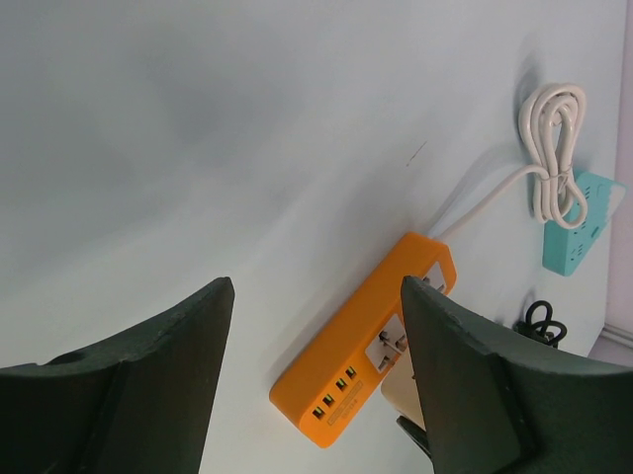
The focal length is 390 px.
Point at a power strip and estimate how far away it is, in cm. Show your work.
Position in the image: (332, 377)
Endpoints: (295, 424), (441, 242)
Apparent size = √((441 - 295)² + (424 - 242)²) = 233 px
Real size ≈ 15.2 cm
Depth = focal length × real size / apparent size = 390 × 15.2 / 233 = 25.4 cm
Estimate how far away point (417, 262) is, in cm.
26.6
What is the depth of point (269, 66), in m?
0.18
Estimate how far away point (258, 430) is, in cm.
24.9
